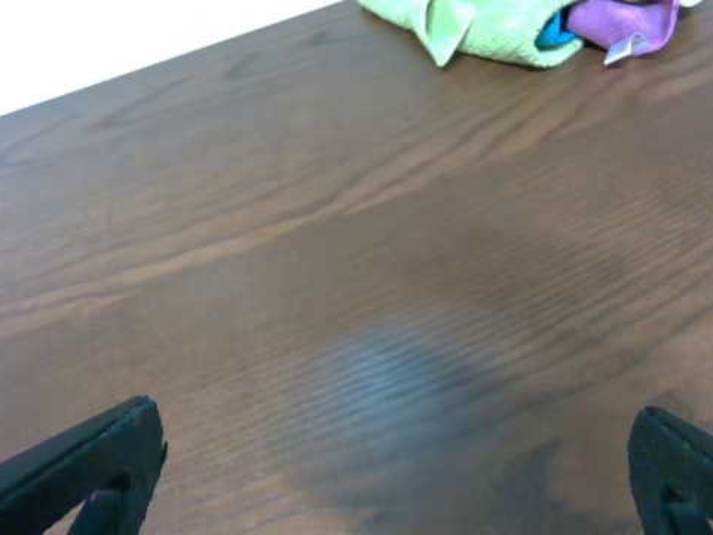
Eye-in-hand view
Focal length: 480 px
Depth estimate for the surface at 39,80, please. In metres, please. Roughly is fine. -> The surface at 39,80 sits about 0.57 m away.
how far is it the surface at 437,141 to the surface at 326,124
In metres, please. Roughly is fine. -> Somewhere around 0.10 m.
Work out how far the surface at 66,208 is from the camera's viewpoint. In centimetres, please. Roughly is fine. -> 40 cm from the camera.
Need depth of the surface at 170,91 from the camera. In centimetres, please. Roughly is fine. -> Roughly 49 cm from the viewpoint.
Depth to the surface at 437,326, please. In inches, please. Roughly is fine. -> It's roughly 10 in from the lens.
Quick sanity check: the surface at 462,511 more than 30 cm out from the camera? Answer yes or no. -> No.
